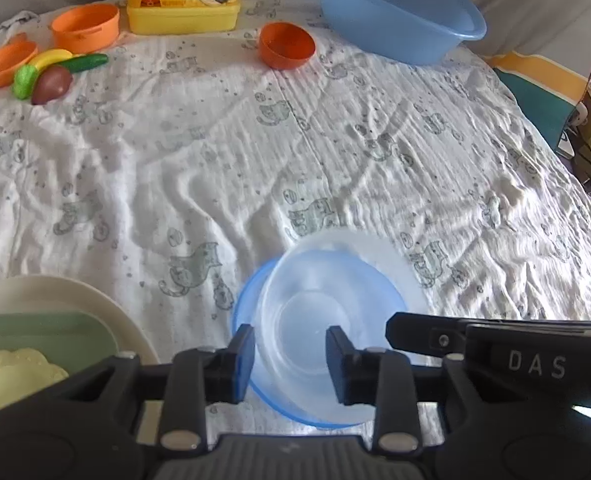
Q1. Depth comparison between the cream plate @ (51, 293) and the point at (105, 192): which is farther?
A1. point at (105, 192)

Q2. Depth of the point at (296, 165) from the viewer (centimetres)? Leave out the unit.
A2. 31.9

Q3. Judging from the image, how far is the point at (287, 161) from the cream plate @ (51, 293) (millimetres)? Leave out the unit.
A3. 218

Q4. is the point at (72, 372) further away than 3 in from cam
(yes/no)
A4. yes

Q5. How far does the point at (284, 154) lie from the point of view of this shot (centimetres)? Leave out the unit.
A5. 32.4

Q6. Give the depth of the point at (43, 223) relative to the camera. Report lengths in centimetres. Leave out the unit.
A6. 23.8

